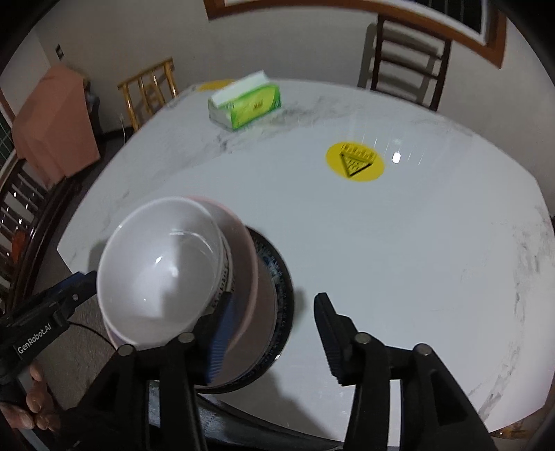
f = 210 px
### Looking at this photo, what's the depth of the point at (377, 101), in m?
Close to 0.407 metres.

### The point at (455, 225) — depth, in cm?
Looks like 23.8 centimetres.

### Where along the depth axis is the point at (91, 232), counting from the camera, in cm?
That's 32.4 centimetres.

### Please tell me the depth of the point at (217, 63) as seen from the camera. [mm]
907 millimetres or so.

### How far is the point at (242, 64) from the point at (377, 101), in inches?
Straight line: 36.3 inches.

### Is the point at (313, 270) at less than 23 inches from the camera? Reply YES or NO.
YES.

